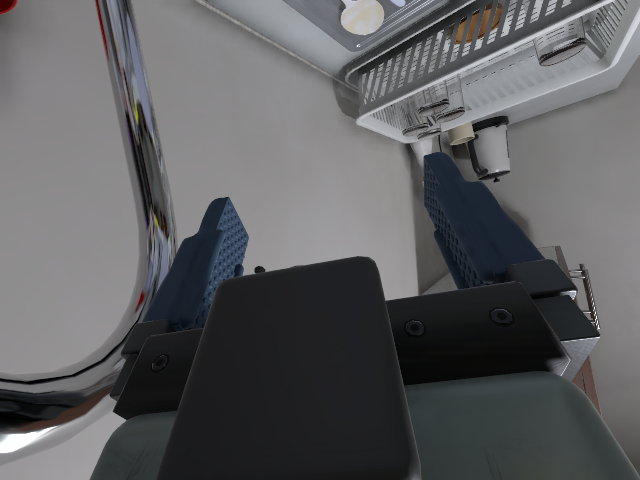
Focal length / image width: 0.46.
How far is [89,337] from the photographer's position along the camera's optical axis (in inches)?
9.98

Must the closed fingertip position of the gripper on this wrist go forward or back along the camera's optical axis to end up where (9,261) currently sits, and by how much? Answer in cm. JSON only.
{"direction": "forward", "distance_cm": 6.7}

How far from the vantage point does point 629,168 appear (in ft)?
3.81

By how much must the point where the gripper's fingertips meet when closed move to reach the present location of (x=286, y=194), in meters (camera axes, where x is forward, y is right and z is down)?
(0.322, -0.056, -0.050)

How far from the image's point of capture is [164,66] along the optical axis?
0.35 m

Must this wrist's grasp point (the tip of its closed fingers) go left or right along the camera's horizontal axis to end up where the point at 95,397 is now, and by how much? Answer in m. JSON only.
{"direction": "left", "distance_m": 0.074}

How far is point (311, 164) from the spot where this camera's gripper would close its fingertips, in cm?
40.5

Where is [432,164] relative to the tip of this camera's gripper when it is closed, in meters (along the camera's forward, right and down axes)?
(-0.024, 0.045, -0.012)

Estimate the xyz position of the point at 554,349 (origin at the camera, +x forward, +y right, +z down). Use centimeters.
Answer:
(5.7, 4.4, 2.0)

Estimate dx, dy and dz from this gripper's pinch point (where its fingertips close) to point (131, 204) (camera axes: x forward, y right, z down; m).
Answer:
(0.140, -0.185, -0.014)

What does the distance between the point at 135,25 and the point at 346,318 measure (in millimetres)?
236

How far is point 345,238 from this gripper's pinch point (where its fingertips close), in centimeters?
43.9

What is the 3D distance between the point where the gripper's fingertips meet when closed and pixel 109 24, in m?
0.17

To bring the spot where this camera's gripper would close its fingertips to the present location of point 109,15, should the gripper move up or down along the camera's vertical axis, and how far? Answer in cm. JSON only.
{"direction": "up", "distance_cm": 11.1}

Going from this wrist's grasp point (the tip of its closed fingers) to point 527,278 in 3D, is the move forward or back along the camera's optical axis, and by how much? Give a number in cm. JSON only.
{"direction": "back", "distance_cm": 7.8}

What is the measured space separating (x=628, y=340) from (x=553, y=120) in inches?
36.46

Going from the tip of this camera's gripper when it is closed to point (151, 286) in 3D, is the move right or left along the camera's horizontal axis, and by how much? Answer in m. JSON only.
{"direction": "left", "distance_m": 0.090}

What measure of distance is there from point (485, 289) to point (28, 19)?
390 mm

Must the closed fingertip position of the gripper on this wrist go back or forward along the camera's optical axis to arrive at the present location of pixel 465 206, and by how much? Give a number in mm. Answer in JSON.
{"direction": "back", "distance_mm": 49}

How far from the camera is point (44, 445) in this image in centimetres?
8.1
